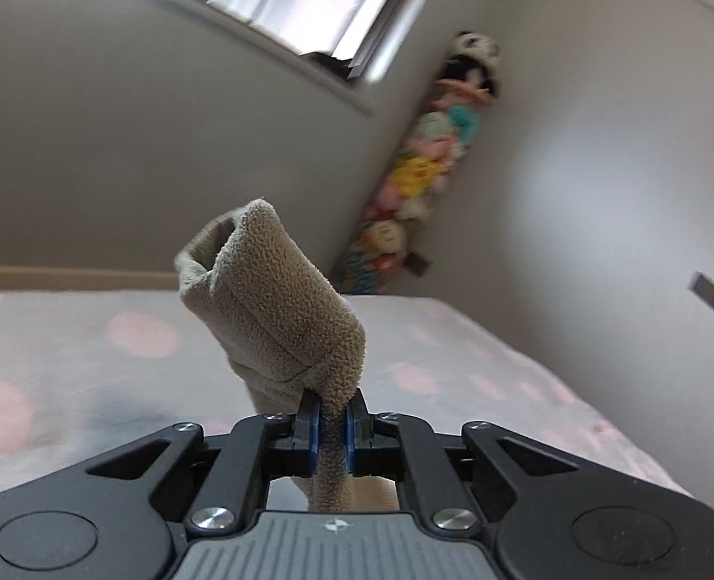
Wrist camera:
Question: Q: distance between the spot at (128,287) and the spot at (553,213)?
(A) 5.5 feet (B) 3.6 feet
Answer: (A) 5.5 feet

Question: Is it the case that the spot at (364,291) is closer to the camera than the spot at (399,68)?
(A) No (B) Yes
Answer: (A) No

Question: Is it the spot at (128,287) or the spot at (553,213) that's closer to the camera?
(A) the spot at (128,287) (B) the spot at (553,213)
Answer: (A) the spot at (128,287)

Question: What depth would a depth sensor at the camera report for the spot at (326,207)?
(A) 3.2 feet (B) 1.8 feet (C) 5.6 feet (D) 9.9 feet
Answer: (C) 5.6 feet

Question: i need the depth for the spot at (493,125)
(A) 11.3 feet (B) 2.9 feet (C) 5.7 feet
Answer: (C) 5.7 feet

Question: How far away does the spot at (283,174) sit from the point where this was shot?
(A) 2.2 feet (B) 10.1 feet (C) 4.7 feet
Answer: (C) 4.7 feet

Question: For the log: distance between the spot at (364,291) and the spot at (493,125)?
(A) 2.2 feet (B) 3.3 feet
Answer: (B) 3.3 feet

